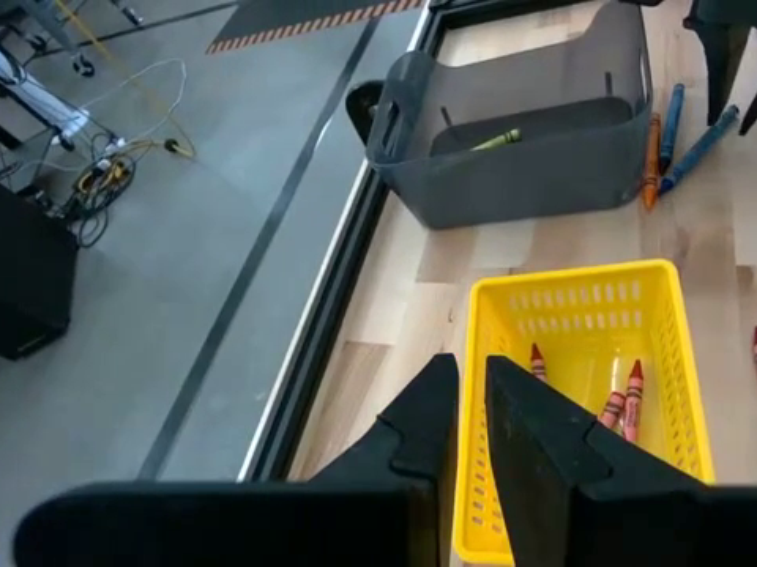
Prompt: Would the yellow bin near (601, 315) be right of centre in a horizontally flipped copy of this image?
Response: No

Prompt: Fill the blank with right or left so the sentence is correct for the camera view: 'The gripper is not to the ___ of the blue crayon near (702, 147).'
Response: Right

